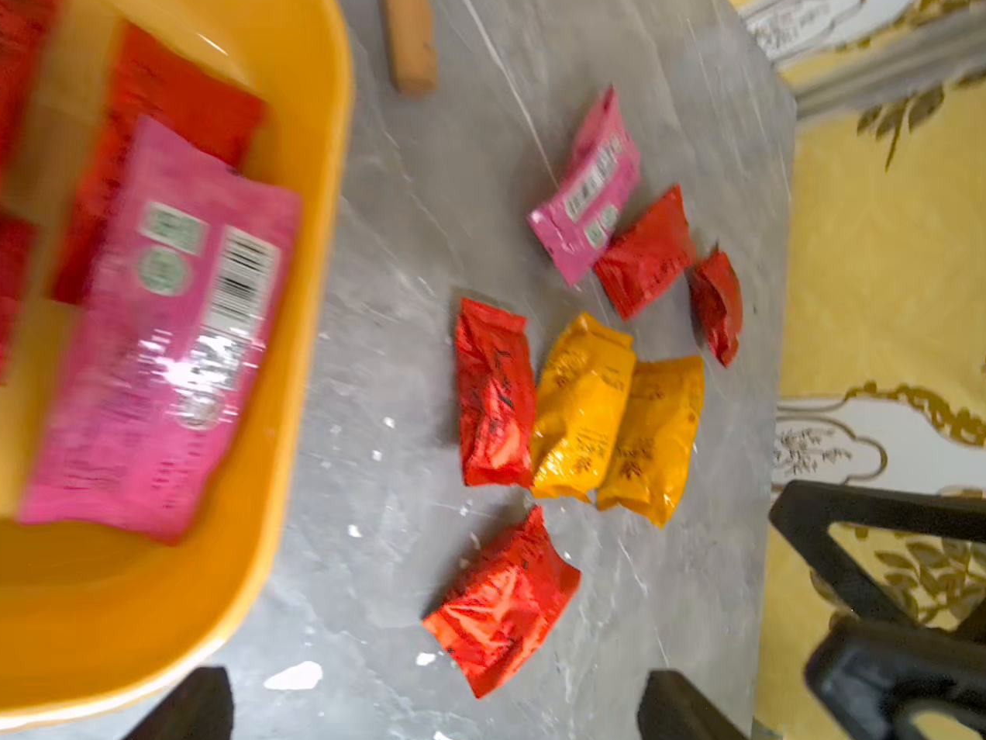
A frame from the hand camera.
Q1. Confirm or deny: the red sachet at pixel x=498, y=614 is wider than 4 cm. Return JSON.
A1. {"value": true}

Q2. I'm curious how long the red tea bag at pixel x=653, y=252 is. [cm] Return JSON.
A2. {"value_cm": 8.2}

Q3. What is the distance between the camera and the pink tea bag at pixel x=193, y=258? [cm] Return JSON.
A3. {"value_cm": 17.1}

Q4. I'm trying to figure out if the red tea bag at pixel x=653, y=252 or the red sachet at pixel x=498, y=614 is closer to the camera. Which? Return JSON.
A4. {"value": "red sachet"}

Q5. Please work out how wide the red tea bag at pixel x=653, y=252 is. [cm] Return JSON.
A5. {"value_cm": 4.9}

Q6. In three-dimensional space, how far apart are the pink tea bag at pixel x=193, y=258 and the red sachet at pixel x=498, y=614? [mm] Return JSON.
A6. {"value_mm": 232}

